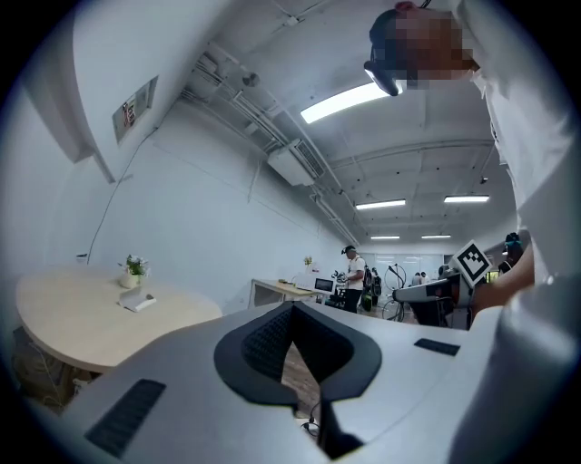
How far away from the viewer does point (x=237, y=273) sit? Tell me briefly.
Maybe 2.09 m.
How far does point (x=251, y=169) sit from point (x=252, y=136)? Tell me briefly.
Estimated: 0.66 m.
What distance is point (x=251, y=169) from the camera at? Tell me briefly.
It's about 2.33 m away.
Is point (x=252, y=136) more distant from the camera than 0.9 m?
yes
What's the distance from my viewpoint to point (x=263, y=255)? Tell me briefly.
About 2.55 m from the camera.
